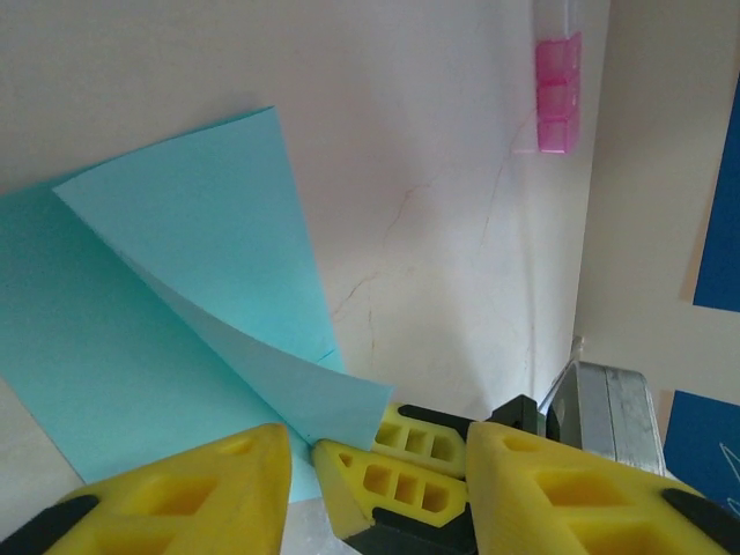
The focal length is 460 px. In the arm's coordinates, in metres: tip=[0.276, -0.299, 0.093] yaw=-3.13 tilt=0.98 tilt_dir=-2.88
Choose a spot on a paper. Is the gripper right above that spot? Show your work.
Paper: at (127, 382)
Going straight down, the gripper lands at: (171, 362)
Gap right in the image ≈ -0.013 m
Gap up in the image ≈ -0.001 m
Image right, in the arm's axes = (cos(yaw), sin(yaw)) = (cos(-3.13), sin(-3.13)) = (-1.000, -0.012)
Image up, in the arm's axes = (-sin(yaw), cos(yaw)) = (0.012, -1.000)
Move = gap right * image right + gap up * image up = -0.013 * (-1.000, -0.012) + (-0.001) * (0.012, -1.000) = (0.013, 0.001) m
New position = tip + move = (0.276, -0.299) + (0.013, 0.001) = (0.289, -0.298) m
Length of the move = sqrt(0.013^2 + 0.001^2) = 0.013 m
Lined up (within 0.02 m)? 0.013 < 0.02, so yes
